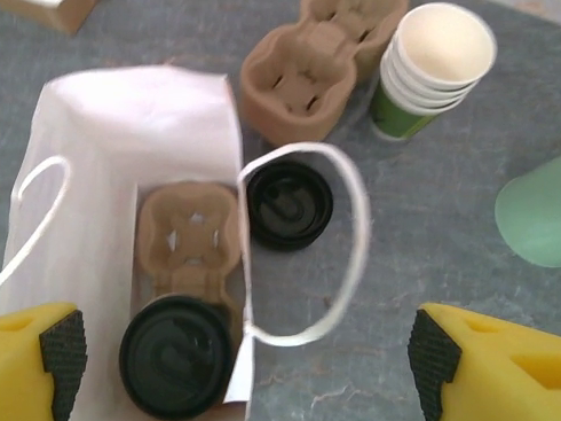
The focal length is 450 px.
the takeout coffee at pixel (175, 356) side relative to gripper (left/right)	Left
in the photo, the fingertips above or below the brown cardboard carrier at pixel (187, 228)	Below
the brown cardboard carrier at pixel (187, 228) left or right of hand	Left
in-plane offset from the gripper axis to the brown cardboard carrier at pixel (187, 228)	Left: 7 cm / down: 22 cm
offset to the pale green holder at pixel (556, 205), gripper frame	Right: 29 cm / down: 15 cm / forward: 28 cm
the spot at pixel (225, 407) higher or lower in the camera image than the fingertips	Lower
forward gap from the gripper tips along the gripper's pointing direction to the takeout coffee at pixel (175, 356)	17 cm
